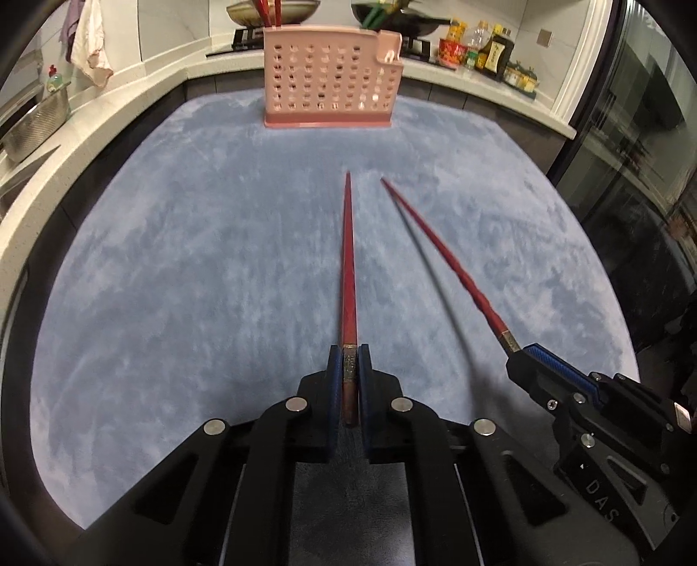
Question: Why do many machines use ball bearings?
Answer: Ball bearings reduce friction between moving parts so they can turn smoothly with less wear.

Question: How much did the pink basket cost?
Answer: The photo can't tell that.

Question: Find the depth of the blue-grey plush mat at pixel (x=175, y=270). (Unit: mm) Number only.
Answer: 180

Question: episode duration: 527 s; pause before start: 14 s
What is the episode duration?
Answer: 527 s

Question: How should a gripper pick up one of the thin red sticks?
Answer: Close gently around the middle of the stick so it stays balanced and doesn't roll or slip.

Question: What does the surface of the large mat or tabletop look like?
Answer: It has a mottled, cloudy pattern of blue-grey with paler patches.

